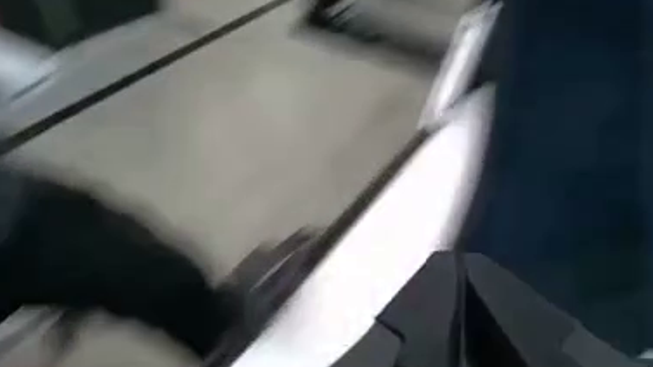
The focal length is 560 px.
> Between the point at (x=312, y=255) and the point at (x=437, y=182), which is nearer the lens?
the point at (x=312, y=255)
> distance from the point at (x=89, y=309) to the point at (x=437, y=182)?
57.4cm
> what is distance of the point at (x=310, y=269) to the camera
47.9cm
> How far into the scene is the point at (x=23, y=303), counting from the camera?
80.9cm
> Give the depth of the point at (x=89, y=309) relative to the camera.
86.7cm
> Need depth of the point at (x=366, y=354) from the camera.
6.6cm
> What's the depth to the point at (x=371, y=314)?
44.5cm
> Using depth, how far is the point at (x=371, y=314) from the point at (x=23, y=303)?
57.4cm
